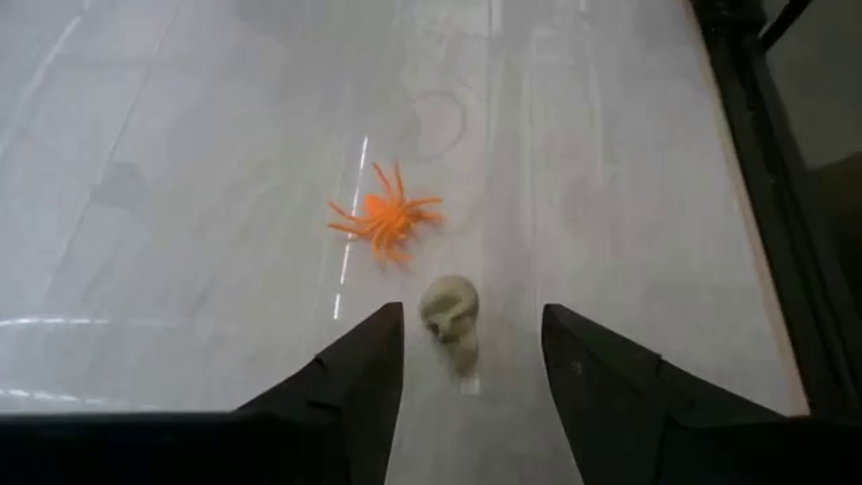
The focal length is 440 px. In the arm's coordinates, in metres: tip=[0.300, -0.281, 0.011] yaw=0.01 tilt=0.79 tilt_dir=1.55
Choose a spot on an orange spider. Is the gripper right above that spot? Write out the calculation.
Orange spider: at (393, 213)
Going straight down, the gripper lands at: (470, 334)
Gap right in the picture ≈ -0.023 m
Gap up in the picture ≈ 0.037 m
Picture right, in the arm's axes = (cos(yaw), sin(yaw)) = (cos(0.01), sin(0.01)) = (1.000, 0.010)
Picture up, in the arm's axes = (-sin(yaw), cos(yaw)) = (-0.010, 1.000)
Move = gap right · picture right + gap up · picture up = -0.023 · (1.000, 0.010) + 0.037 · (-0.010, 1.000) = (-0.023, 0.037) m
Goal = tip + move = (0.300, -0.281) + (-0.023, 0.037) = (0.277, -0.244) m
Distance to move = √((-0.023)² + 0.037²) = 0.044 m
Lined up (within 0.02 m)? 0.044 ≥ 0.02, so no
